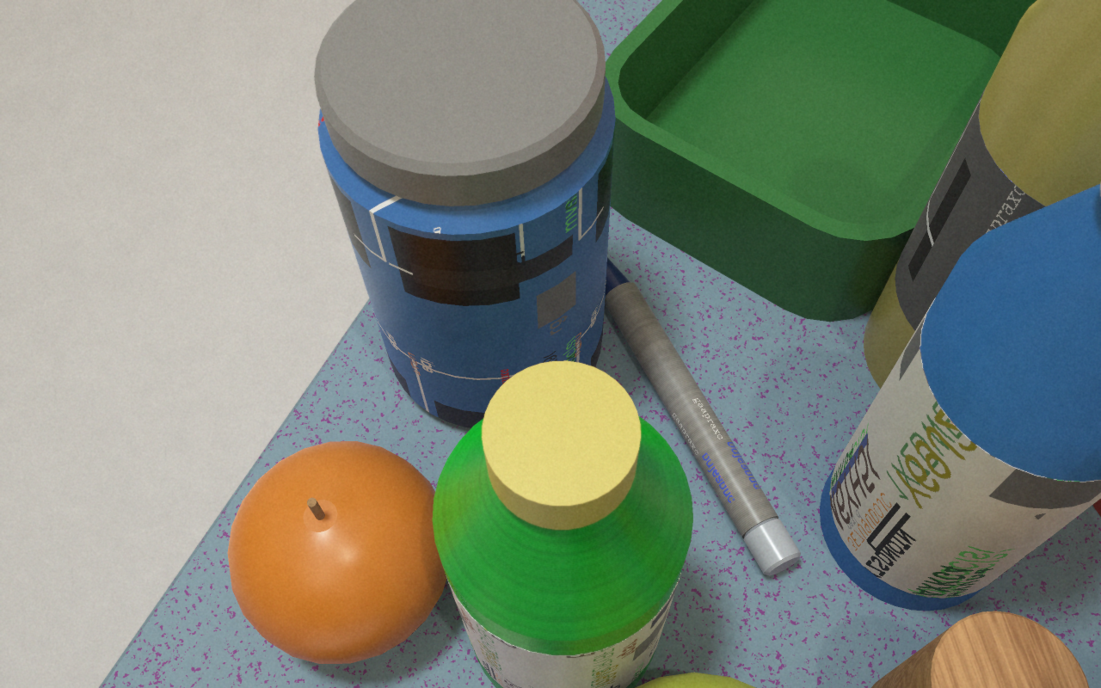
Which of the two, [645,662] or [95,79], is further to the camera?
[95,79]

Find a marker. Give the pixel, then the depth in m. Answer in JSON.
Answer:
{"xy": [700, 426], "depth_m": 0.325}

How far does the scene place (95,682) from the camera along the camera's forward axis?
0.940 m

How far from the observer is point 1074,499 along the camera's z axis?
0.224 meters

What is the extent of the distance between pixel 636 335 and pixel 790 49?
0.161 meters

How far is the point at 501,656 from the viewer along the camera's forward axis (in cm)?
24.2

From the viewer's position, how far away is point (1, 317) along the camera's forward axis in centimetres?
114.3

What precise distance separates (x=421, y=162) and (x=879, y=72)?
0.865ft

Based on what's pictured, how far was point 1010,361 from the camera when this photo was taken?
20.0 centimetres

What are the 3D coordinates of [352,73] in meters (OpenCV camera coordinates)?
(-0.047, -0.064, 0.236)

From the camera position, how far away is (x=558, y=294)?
0.274 metres

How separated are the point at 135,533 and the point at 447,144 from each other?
914mm

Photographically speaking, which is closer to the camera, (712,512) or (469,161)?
(469,161)

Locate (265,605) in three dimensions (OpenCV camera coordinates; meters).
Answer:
(-0.075, 0.069, 0.263)

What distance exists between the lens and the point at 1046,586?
1.018ft

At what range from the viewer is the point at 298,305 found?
1.144 metres

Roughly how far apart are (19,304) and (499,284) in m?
1.078
